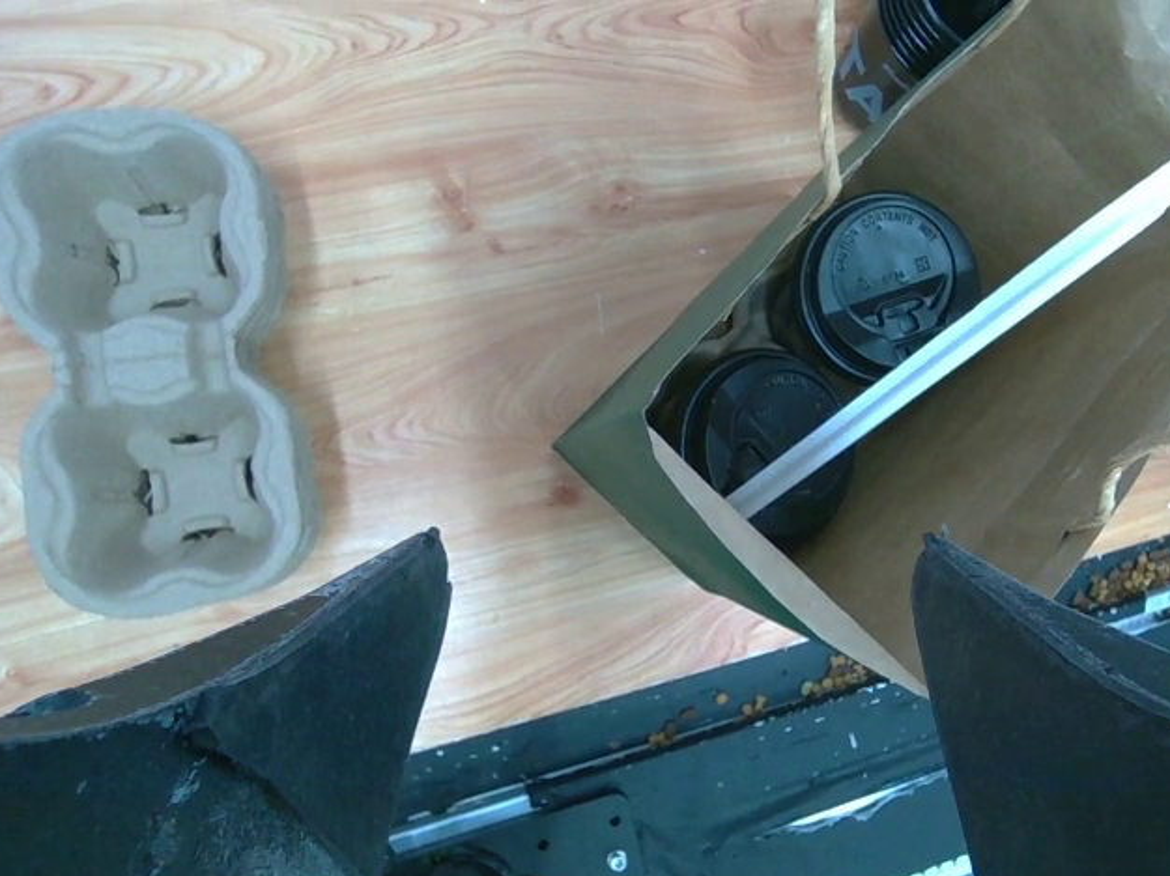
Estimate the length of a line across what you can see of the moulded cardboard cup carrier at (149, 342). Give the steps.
Actual span: about 21.1 cm
Endpoints: (117, 110), (187, 606)
Span in the image = sqrt((187 - 117)^2 + (606 - 110)^2) = 501 px
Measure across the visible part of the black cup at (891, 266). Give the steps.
Actual span: about 9.3 cm
Endpoints: (787, 346), (952, 220)
Span in the image = sqrt((952 - 787)^2 + (346 - 220)^2) = 208 px
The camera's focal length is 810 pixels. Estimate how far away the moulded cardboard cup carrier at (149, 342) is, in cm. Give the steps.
Depth = focal length * actual span / span in the image = 810 * 21.1 / 501 = 34.1 cm
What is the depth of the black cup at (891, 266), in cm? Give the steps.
Depth = focal length * actual span / span in the image = 810 * 9.3 / 208 = 36.2 cm
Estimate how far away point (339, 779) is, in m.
0.10
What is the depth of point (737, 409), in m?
0.35
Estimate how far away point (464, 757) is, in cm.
43.9
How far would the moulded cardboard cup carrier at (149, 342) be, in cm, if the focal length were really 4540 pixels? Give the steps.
Depth = focal length * actual span / span in the image = 4540 * 21.1 / 501 = 191.2 cm
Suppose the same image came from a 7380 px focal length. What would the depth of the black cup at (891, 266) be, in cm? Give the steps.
Depth = focal length * actual span / span in the image = 7380 * 9.3 / 208 = 330.0 cm
